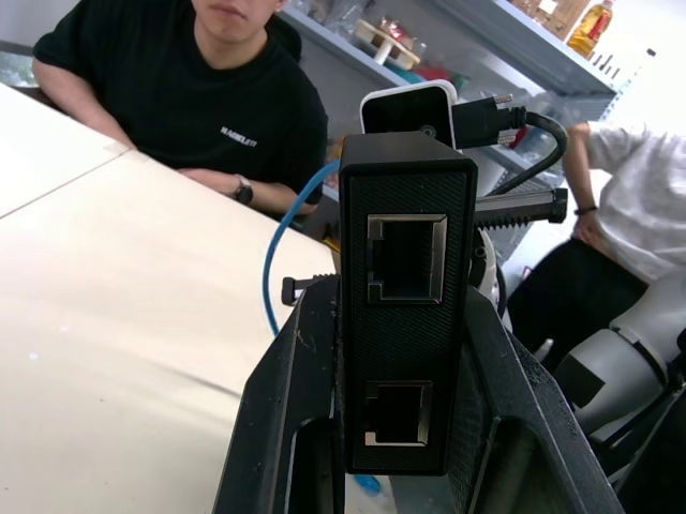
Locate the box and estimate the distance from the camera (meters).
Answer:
[404,322], 0.070 meters

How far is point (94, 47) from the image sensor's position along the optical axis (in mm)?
808

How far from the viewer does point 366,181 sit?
67 millimetres

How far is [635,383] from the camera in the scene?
0.993 feet

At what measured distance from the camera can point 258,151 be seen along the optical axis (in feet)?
2.894

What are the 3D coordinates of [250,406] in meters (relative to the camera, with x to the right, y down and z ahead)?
(-0.013, 0.021, 0.061)

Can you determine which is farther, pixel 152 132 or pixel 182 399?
pixel 152 132

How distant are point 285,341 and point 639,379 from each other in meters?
0.330

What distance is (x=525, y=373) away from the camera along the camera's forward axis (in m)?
0.064

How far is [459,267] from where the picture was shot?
0.225 feet

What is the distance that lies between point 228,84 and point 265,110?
0.282 feet

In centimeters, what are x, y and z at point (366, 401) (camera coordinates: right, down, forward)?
(0.4, 2.5, 7.5)

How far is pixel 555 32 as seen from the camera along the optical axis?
1.404 meters

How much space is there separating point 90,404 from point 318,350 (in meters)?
0.247

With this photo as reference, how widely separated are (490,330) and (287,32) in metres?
1.032

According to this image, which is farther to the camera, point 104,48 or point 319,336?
point 104,48

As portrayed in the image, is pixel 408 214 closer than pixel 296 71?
Yes

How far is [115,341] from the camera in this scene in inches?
11.91
